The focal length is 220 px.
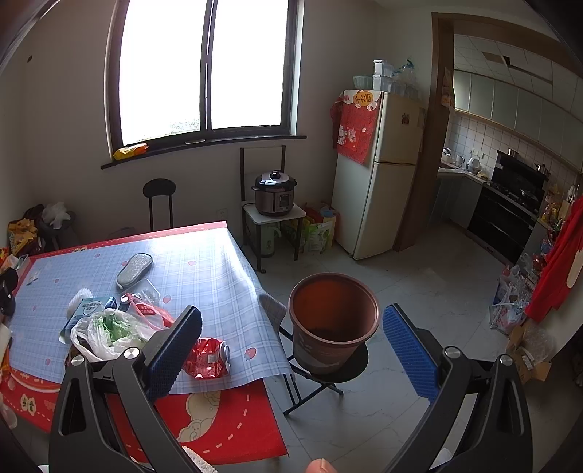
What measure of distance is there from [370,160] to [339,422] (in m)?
1.607

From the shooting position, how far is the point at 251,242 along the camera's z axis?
1.777 meters

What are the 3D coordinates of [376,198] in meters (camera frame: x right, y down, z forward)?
(0.631, -0.322, 1.536)

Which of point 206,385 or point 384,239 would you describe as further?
point 384,239

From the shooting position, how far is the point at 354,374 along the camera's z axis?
659mm

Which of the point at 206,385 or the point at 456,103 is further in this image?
the point at 456,103

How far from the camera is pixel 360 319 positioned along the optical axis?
65.1cm

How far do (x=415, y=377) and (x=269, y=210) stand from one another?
145.8 cm

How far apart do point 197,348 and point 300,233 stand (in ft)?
4.504

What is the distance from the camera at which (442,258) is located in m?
1.961

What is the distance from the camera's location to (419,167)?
1.570 meters

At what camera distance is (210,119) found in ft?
4.582

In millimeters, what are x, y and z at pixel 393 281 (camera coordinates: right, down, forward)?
(837, 320, 1677)

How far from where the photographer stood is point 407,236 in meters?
1.945

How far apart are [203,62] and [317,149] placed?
1185 mm

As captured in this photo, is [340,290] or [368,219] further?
[368,219]

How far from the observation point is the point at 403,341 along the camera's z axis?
89 millimetres

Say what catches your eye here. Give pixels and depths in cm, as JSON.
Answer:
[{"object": "folding stool", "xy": [353, 367], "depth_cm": 68.1}, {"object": "pressure cooker", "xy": [274, 193], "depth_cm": 142.0}, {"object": "crushed red can", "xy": [208, 358], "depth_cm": 37.3}, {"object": "brown bin", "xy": [333, 320], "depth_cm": 72.5}]
